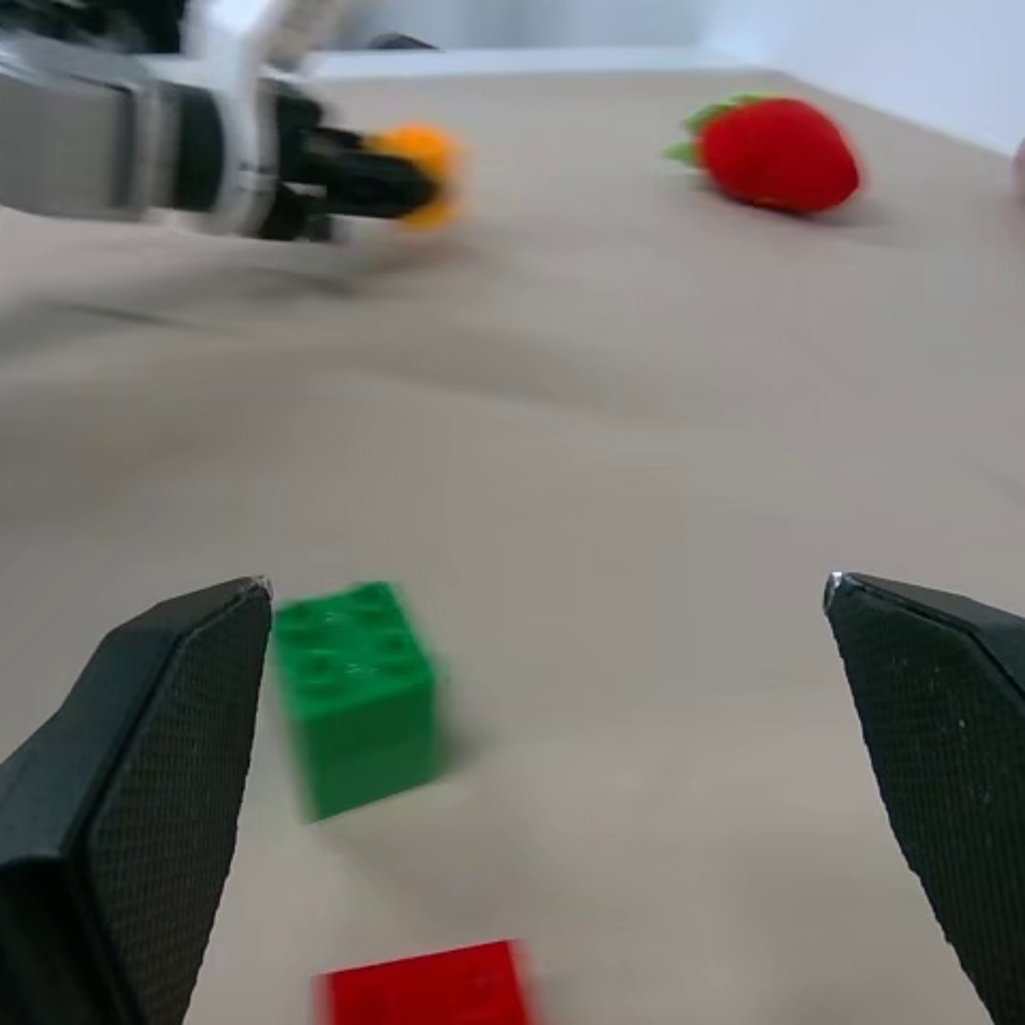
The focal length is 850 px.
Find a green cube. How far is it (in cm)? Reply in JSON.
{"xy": [359, 682], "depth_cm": 17.3}
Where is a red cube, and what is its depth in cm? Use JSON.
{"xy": [460, 987], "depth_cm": 12.9}
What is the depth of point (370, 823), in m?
0.190
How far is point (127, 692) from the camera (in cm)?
6.8
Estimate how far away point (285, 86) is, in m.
0.363
